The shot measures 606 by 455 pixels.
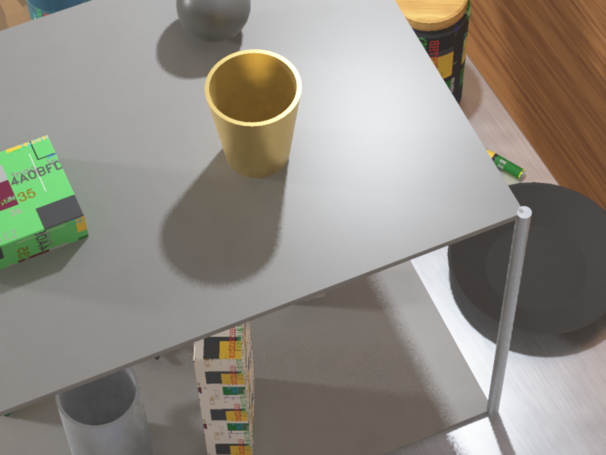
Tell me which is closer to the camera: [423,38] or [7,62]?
[7,62]

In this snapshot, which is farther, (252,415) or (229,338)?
(252,415)

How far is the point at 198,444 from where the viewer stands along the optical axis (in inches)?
57.27

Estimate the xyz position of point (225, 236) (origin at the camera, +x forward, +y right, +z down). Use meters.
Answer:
(1.207, -0.055, 0.007)

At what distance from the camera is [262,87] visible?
4.022ft

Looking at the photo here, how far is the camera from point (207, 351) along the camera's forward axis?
129.4 centimetres

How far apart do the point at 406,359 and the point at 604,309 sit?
0.181 m

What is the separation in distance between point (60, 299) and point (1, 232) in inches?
2.43

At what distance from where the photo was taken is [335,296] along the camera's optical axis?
1.533 m

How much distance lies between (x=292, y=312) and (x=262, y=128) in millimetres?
383

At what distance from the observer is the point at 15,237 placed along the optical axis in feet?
3.861

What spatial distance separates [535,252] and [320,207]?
39.4cm

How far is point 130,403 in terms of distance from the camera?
4.685 feet

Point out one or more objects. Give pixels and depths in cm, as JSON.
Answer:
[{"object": "box", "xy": [226, 390], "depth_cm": 133.1}, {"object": "mug", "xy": [103, 409], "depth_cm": 144.9}]

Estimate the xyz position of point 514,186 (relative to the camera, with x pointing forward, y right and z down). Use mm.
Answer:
(1574, 196, -38)

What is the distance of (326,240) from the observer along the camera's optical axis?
120.4 cm

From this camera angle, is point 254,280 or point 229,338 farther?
point 229,338

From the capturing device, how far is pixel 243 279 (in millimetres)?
1188
